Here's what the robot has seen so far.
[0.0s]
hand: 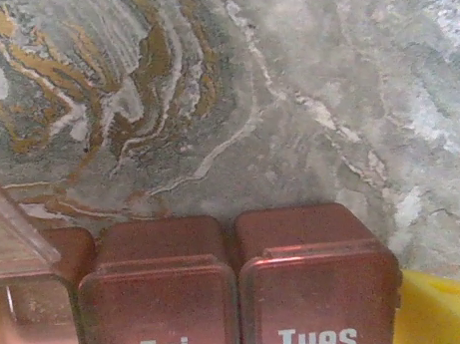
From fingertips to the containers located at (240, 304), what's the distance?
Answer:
About 0.023 meters
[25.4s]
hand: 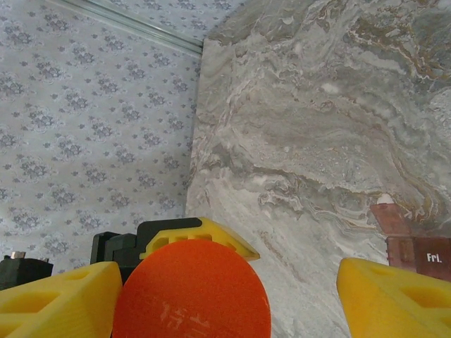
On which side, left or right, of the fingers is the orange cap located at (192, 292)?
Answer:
Left
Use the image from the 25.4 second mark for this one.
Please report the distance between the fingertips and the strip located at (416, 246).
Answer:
About 0.253 meters
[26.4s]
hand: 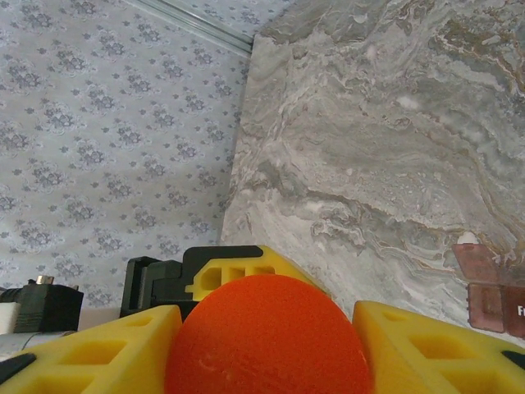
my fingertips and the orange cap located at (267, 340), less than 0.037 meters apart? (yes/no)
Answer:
Yes
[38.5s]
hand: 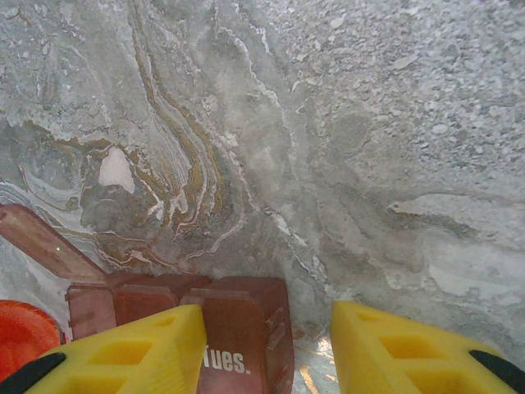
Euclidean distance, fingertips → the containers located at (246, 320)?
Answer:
About 0.008 meters
